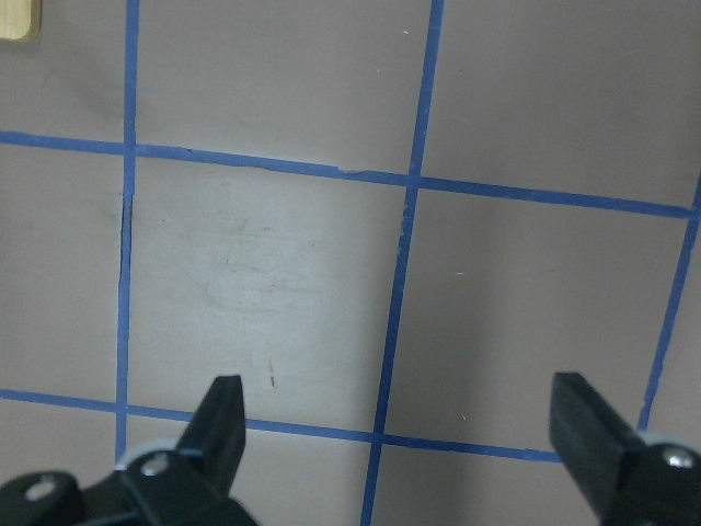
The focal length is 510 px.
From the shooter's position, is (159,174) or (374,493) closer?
(159,174)

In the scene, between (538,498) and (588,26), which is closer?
(588,26)

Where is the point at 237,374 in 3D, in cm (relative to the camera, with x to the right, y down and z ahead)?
(-11.1, 10.2, 46.5)

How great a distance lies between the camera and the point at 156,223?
17.28 inches

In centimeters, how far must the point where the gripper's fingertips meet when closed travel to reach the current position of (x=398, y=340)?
30.0

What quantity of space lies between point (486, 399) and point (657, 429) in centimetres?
16.0

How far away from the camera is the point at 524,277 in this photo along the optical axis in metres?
0.443

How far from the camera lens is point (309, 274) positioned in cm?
44.6

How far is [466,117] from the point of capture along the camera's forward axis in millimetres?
418

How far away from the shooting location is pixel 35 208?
0.438m

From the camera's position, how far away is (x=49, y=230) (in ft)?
1.449

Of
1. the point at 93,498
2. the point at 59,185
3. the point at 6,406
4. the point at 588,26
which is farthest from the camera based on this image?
the point at 6,406

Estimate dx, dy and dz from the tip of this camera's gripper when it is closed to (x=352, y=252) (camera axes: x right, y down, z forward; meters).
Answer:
(-0.018, -0.046, 0.282)

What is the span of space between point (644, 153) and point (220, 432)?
422mm

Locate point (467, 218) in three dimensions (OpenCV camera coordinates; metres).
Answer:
(0.091, -0.036, 0.434)

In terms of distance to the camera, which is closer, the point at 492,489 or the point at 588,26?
the point at 588,26

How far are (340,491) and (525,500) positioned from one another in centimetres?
17.6

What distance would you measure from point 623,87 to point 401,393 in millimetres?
318

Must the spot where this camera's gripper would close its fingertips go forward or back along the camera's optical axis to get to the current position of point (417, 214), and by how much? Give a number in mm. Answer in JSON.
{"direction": "forward", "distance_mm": 275}

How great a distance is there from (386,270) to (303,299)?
7.7 cm

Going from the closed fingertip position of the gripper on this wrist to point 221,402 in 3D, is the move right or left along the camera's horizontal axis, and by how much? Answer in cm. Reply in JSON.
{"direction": "left", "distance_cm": 4.5}

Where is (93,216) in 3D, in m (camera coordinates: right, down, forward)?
(-0.228, -0.039, 0.439)

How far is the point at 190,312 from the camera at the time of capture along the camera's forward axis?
45.4cm

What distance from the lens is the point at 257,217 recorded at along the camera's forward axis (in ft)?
1.432

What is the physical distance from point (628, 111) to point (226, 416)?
41.4 cm

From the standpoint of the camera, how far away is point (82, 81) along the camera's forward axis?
0.417 m

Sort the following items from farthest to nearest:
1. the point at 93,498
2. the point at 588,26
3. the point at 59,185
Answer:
the point at 59,185 > the point at 588,26 > the point at 93,498
